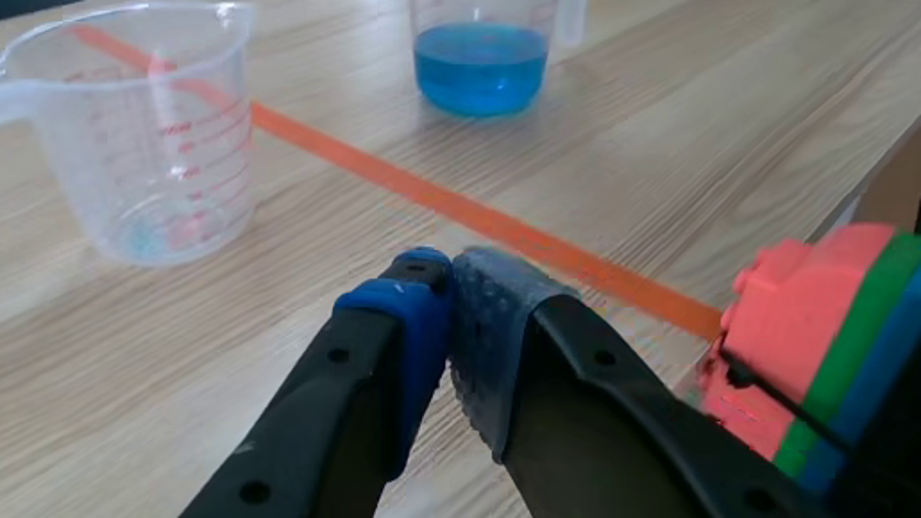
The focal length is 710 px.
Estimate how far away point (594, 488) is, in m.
0.091
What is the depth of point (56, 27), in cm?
28.3
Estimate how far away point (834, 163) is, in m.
0.365
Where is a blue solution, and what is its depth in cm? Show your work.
Location: (478, 68)
Endpoints: (417, 69), (544, 69)
Size in pixels = 544 - 417 = 127 px
Actual size ≈ 7.3 cm
Distance = focal length · actual size / size in pixels = 710 · 7.3 / 127 = 40.8 cm
